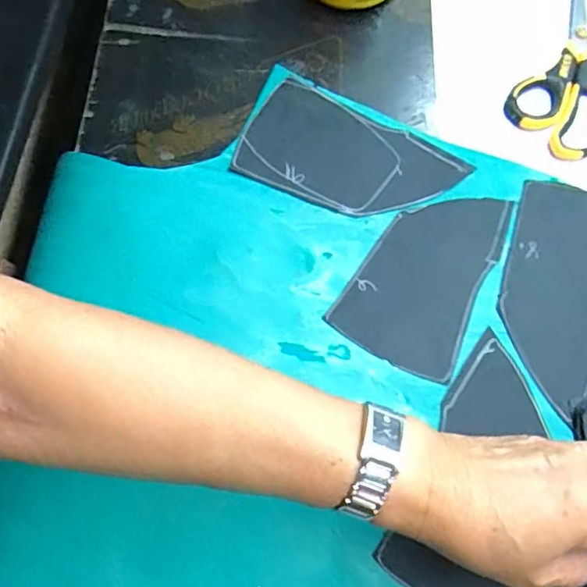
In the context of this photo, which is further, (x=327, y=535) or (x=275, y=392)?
(x=327, y=535)

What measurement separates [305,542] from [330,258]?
195 mm

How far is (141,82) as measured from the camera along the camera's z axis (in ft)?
1.55

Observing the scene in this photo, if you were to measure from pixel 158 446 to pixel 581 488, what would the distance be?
196 mm

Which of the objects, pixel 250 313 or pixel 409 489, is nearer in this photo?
pixel 409 489

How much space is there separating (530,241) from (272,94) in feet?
0.76

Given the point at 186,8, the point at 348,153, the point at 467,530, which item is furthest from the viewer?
the point at 186,8

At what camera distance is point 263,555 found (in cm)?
35.2

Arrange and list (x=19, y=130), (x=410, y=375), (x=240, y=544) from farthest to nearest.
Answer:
(x=19, y=130) > (x=410, y=375) > (x=240, y=544)

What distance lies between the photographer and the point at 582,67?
45.1 cm

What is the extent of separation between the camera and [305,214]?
0.43 meters

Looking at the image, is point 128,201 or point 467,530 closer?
point 467,530

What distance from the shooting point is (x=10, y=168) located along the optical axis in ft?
2.31

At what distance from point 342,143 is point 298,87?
62mm

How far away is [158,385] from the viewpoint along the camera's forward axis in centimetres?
23.8

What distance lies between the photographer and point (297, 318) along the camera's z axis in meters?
0.40

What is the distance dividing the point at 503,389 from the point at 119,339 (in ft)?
0.88

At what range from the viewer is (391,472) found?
260 mm

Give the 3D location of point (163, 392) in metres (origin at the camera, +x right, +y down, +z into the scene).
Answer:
(-0.055, 0.042, 0.239)

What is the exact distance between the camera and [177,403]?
24.0 centimetres

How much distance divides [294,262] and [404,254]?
8.2cm

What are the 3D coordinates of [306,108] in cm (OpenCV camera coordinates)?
(1.0, -14.9, 44.9)

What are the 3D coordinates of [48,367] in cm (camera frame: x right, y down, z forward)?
(-9.8, 2.9, 22.3)
